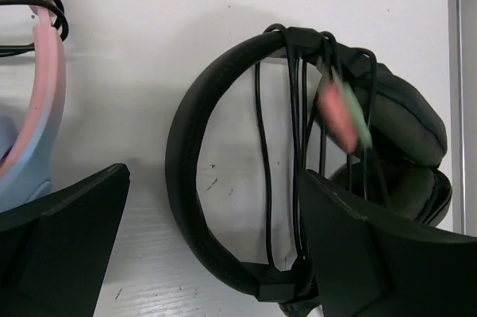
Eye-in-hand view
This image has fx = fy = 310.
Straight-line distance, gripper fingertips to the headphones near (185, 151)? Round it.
2 cm

